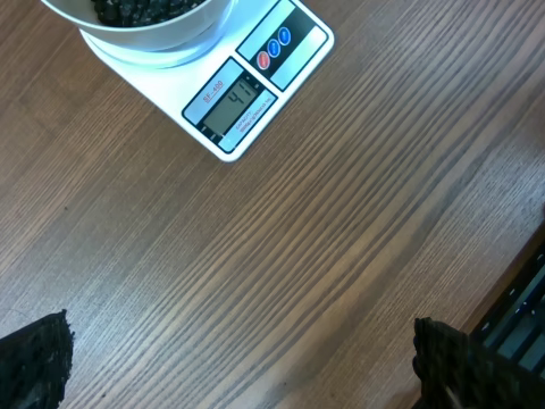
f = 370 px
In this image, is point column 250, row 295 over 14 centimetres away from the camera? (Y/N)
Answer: Y
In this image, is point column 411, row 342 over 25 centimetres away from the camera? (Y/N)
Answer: Y
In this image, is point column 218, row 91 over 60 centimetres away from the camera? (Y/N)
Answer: N
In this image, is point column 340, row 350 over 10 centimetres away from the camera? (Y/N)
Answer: Y
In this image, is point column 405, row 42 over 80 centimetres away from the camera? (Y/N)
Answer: N
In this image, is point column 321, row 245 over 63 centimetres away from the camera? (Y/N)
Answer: N
